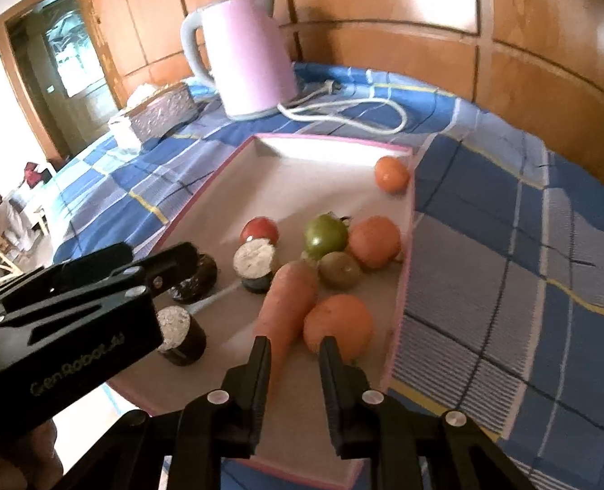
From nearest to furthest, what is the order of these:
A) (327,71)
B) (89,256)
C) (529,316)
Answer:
1. (89,256)
2. (529,316)
3. (327,71)

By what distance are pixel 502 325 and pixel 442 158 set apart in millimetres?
213

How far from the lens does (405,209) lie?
231mm

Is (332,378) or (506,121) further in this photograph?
(506,121)

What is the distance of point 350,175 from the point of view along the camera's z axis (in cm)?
28.1

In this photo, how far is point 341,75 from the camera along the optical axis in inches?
18.84

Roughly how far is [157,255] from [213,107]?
57.6 centimetres

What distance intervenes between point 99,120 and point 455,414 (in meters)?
4.299

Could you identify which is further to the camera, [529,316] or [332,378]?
[529,316]

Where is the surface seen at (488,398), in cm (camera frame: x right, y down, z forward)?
(11.8, 9.2, 12.4)

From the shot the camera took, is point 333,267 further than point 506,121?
No

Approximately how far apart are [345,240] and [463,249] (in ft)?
0.355

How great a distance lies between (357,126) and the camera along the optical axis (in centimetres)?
35.0

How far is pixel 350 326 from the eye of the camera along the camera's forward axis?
0.462 ft

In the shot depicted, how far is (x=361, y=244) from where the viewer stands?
18.1 centimetres

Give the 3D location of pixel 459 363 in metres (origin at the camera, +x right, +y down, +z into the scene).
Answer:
(0.101, 0.072, 0.144)

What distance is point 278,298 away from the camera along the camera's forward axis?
161 millimetres

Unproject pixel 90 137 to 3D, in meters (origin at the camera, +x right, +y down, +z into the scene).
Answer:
(-2.846, -1.566, 2.772)

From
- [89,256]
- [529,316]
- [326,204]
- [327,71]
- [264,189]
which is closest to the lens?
[89,256]

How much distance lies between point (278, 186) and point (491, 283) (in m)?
0.220

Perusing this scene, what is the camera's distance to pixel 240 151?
0.983ft

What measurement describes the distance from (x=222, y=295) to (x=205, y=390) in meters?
0.073

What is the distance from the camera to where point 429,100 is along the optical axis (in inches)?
15.68
